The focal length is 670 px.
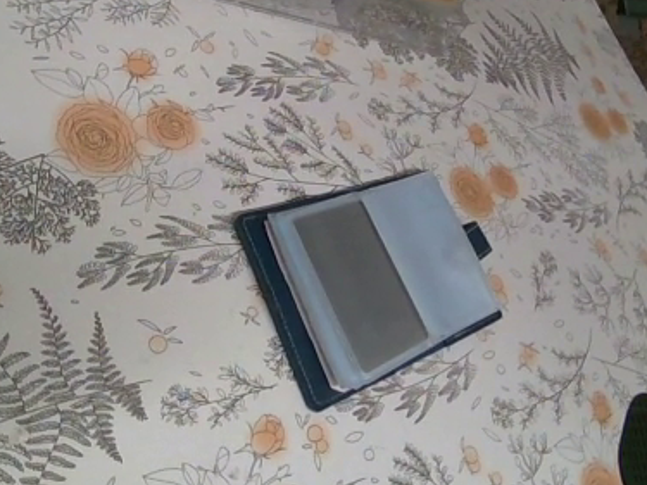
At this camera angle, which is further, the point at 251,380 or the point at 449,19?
the point at 449,19

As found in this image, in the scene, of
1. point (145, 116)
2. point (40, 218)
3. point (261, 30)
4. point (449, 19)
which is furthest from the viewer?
point (449, 19)

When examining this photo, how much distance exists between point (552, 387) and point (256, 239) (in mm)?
222

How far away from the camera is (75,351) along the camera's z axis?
0.904 feet

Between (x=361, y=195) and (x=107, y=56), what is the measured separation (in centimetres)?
16.1

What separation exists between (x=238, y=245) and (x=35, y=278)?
102 mm

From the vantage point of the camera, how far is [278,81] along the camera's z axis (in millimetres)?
404

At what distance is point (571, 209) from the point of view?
0.535 m

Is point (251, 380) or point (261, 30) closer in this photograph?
point (251, 380)

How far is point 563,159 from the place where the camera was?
21.99 inches

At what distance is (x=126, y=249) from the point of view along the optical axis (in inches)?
12.02

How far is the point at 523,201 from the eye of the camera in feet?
1.648

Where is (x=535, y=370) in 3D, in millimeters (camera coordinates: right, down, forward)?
(132, 79, 436)

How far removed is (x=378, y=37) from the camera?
1.573 feet

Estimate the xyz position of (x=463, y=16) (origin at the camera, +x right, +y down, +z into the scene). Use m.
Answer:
(0.117, -0.191, 0.560)

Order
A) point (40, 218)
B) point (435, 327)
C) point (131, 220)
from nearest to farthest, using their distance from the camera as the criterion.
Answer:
point (40, 218)
point (131, 220)
point (435, 327)

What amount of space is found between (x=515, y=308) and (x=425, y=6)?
233 millimetres

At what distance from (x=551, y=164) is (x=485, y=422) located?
9.36 inches

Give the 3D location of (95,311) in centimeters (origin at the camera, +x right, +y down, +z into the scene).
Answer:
(-9.8, 3.0, 28.7)

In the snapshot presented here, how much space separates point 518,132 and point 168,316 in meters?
0.344

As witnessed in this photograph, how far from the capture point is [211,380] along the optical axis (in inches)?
12.06

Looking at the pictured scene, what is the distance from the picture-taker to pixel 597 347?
0.483 metres

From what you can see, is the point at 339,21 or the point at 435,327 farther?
the point at 339,21
